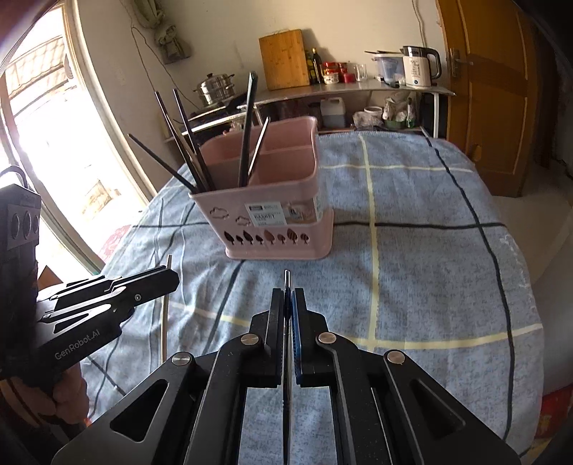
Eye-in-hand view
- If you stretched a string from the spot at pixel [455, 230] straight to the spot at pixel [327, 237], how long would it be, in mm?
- approx. 177 mm
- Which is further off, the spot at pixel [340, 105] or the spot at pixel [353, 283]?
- the spot at pixel [340, 105]
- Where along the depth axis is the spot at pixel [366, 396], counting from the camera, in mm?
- approx. 48 mm
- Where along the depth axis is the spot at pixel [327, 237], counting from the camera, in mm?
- approx. 263 mm
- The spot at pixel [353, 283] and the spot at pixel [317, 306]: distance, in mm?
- approx. 46 mm
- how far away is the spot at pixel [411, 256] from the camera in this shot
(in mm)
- approx. 224 mm
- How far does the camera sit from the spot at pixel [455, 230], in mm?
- approx. 226 mm
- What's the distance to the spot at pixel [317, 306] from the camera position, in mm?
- approx. 221 mm
